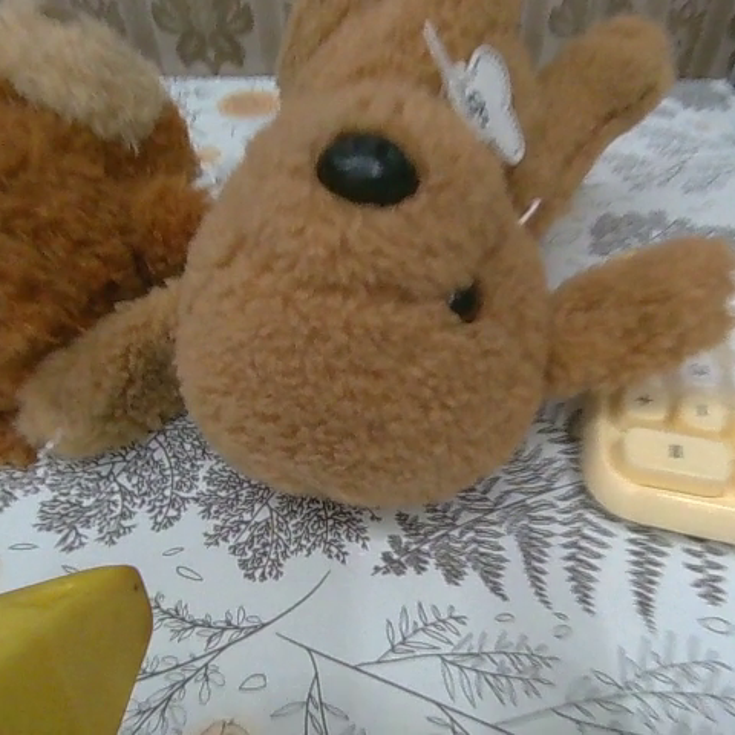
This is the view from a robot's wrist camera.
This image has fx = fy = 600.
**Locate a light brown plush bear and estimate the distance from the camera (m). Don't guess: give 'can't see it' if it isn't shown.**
(374, 291), 0.134 meters

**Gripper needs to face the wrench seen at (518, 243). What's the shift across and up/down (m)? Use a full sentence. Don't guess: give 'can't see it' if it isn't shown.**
can't see it

